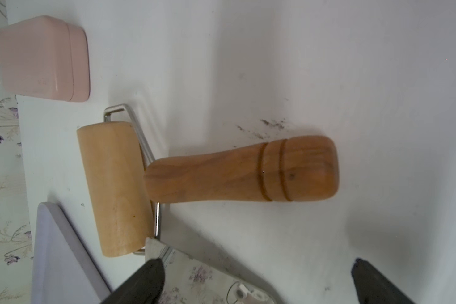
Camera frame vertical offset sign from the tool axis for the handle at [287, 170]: up
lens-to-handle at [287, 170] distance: 4 inches
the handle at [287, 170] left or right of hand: right
